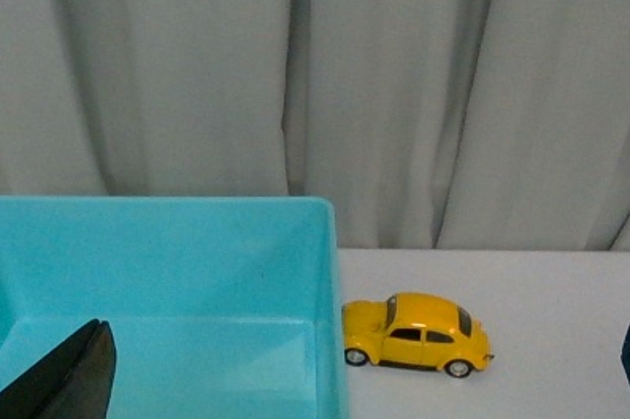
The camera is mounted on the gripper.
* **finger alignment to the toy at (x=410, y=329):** Right: 62 millimeters; down: 215 millimeters.
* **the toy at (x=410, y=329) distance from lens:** 413 millimeters.
